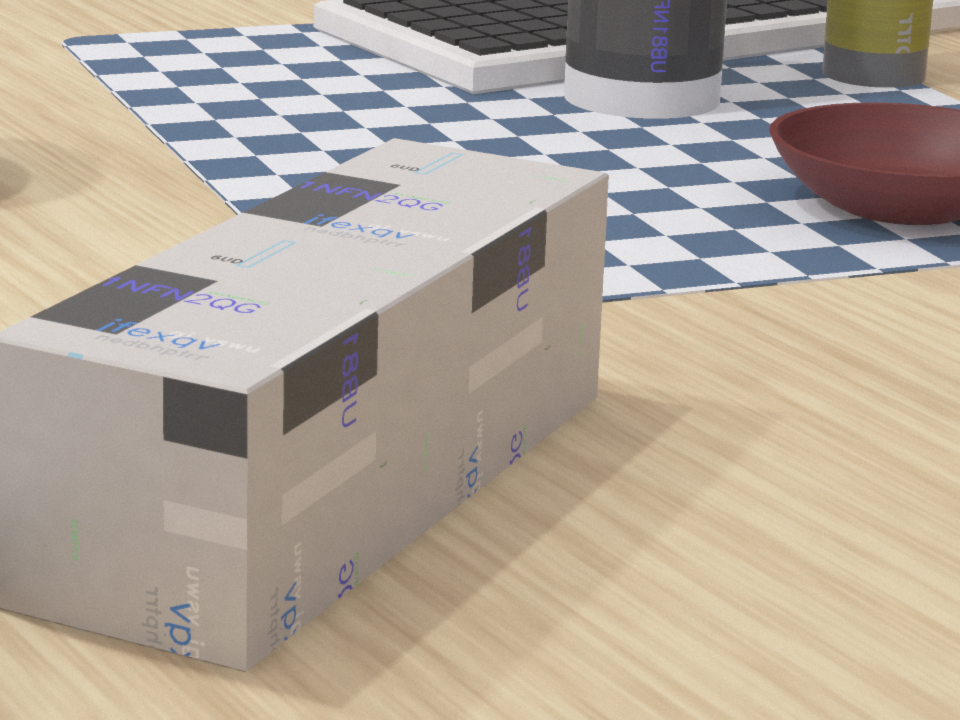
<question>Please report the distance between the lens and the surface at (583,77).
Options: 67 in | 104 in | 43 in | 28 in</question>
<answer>43 in</answer>
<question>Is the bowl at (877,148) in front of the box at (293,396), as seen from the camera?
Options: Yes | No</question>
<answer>No</answer>
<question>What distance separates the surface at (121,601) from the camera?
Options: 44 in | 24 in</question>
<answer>24 in</answer>
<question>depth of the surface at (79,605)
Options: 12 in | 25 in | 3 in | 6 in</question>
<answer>25 in</answer>
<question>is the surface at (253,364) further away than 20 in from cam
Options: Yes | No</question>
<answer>Yes</answer>
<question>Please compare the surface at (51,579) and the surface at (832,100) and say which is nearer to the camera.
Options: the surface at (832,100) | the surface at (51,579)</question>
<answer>the surface at (51,579)</answer>
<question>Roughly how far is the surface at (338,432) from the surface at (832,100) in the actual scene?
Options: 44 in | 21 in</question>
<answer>21 in</answer>
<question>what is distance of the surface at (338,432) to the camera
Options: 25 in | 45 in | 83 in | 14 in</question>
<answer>25 in</answer>
